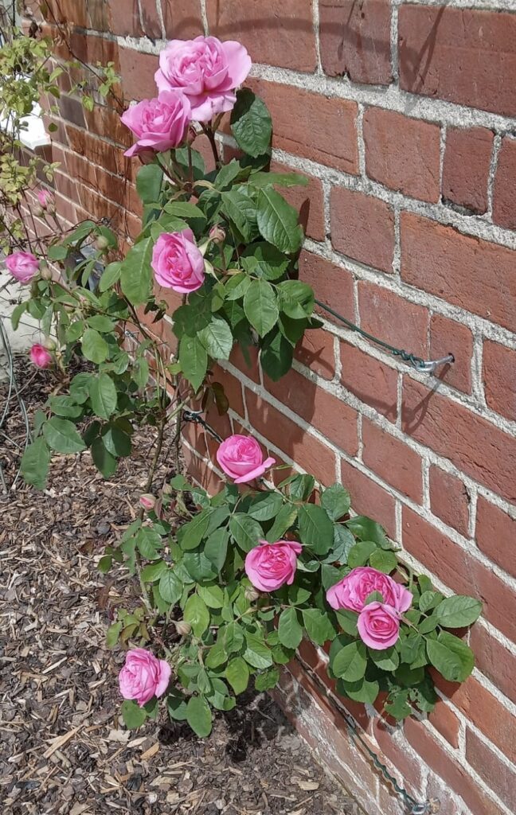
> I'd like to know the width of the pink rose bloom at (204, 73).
8.6 centimetres
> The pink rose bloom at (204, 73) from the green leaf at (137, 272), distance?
21.0 centimetres
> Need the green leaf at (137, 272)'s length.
6.6 centimetres
